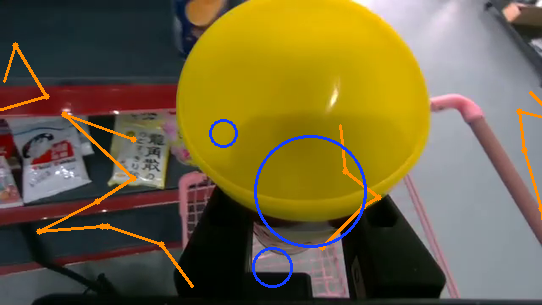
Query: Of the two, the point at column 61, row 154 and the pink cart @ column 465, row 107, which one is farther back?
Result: point at column 61, row 154
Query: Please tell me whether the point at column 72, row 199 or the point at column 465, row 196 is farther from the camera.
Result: point at column 465, row 196
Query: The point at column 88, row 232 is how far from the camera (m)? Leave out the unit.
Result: 0.99
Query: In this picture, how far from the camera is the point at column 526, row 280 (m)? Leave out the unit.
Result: 1.52
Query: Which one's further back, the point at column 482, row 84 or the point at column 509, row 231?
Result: point at column 482, row 84
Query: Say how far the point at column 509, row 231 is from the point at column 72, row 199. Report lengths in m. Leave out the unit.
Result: 2.11
